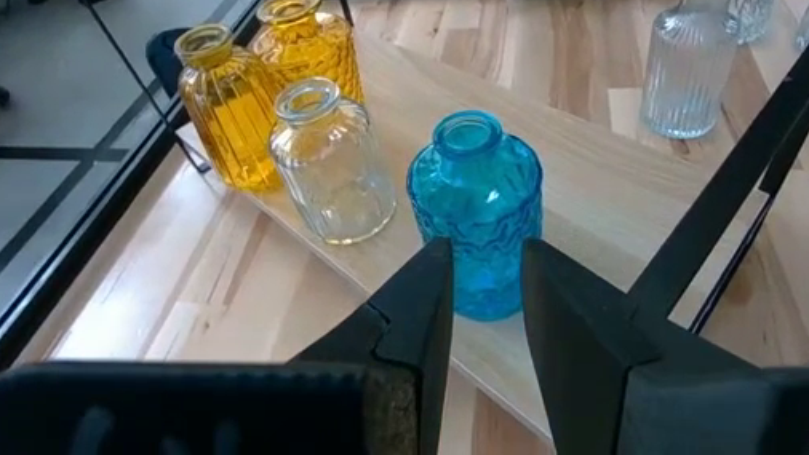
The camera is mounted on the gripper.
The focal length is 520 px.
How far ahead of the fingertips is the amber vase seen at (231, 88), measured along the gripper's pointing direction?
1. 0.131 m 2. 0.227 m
2. 0.227 m
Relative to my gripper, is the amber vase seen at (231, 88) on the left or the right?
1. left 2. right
1. left
